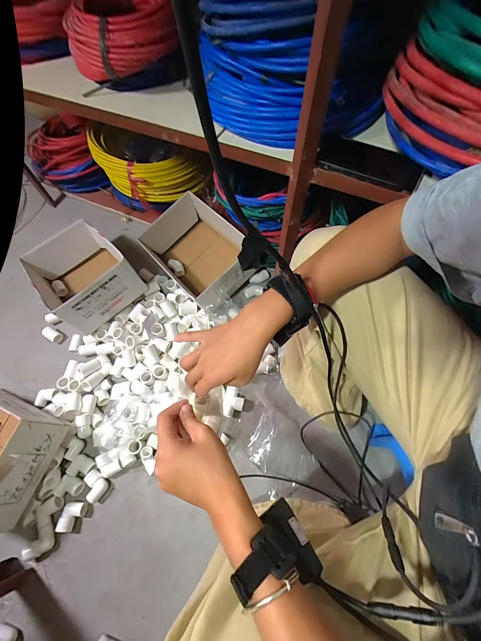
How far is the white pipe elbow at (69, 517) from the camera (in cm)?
61.4
